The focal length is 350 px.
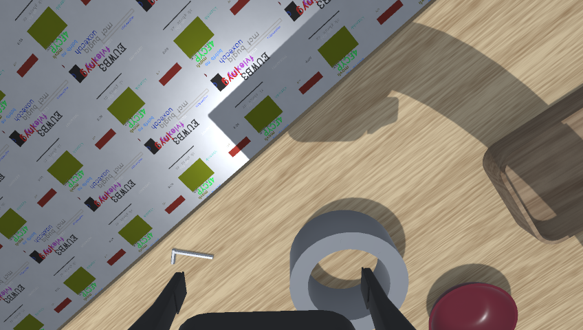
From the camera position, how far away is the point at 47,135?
3.871 ft

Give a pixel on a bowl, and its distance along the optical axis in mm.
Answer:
[474, 309], 384 mm

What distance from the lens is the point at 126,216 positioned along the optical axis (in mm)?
1265

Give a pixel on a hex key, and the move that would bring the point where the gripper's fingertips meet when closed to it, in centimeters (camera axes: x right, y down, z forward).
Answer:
(188,254), offset (-9.7, 3.1, 17.6)

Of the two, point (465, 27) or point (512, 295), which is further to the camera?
point (512, 295)

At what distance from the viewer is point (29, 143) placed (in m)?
1.187

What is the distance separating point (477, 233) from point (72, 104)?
4.042ft

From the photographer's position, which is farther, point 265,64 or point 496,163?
point 265,64

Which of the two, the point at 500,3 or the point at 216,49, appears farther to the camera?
the point at 216,49

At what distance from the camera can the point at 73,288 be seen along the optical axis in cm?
134.9

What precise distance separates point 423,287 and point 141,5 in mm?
1098

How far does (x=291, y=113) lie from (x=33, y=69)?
83.2 cm

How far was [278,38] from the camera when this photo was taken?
109.5 cm

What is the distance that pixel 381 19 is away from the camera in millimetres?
1080

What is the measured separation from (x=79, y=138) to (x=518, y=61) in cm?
126.3

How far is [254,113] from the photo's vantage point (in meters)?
1.161

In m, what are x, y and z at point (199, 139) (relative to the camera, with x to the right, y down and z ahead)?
(-0.312, -0.085, 1.185)

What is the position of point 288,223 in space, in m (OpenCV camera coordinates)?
(-0.003, 0.059, 0.358)

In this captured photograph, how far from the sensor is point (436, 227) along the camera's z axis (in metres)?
0.360
